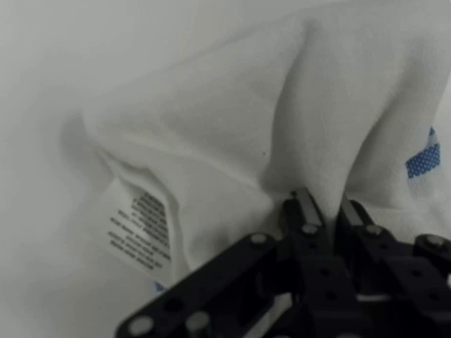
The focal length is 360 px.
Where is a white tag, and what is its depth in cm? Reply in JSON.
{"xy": [127, 226], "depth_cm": 16.8}
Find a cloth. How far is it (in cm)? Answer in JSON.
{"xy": [297, 108], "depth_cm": 15.4}
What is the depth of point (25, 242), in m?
0.167
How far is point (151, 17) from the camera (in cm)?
15.9
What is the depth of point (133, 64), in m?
0.161
